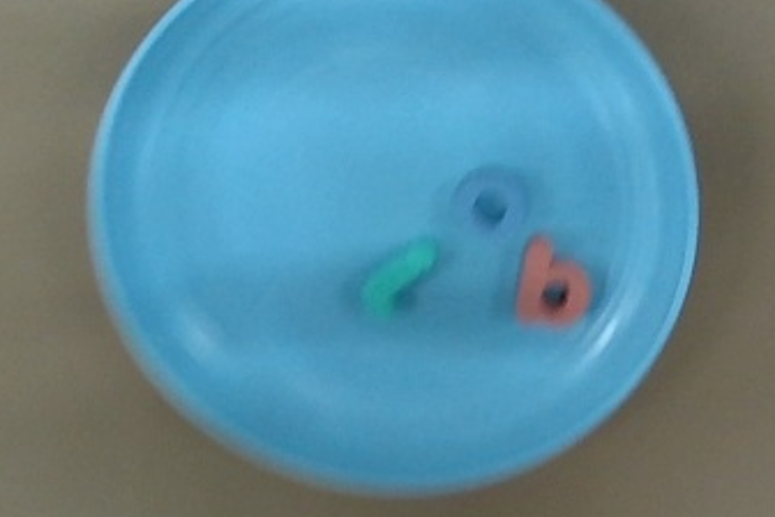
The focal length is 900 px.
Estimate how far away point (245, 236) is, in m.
0.313
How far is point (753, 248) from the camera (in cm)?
31.8
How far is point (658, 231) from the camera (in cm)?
29.6
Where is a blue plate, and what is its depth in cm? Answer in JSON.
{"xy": [393, 188], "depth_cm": 30.5}
